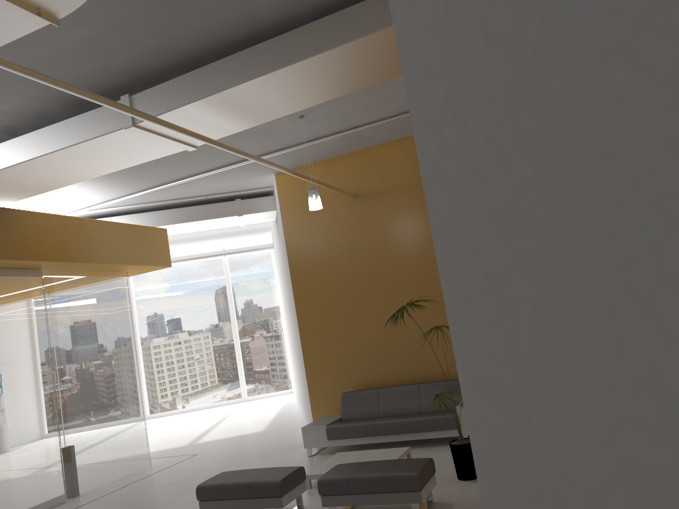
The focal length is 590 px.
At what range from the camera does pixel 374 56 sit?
518cm

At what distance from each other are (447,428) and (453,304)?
640 centimetres

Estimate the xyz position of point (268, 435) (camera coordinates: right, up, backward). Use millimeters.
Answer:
(-1319, -3344, -10883)

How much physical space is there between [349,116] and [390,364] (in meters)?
3.83

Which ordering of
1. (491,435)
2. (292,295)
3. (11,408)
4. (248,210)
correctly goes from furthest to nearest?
(248,210) → (292,295) → (11,408) → (491,435)

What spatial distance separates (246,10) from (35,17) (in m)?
1.68

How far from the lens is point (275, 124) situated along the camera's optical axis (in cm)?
771

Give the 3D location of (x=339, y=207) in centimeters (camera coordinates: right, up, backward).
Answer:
(1, 76, -957)

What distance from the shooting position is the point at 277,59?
5096 mm

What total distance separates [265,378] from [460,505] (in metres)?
12.6

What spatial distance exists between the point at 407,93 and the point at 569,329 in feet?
3.41

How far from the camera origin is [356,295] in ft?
30.8

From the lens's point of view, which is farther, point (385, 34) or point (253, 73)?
point (253, 73)

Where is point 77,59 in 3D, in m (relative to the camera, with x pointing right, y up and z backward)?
(-2.34, 1.74, -5.26)

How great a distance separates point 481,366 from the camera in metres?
1.58

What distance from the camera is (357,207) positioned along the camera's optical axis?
9.46 m

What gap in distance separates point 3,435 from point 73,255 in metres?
2.54

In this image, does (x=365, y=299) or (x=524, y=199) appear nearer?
(x=524, y=199)

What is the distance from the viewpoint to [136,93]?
6113 millimetres

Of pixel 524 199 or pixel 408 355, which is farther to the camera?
pixel 408 355

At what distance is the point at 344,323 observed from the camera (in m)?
9.45

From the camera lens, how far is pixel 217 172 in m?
9.43

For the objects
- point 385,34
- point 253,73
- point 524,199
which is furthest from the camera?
point 253,73
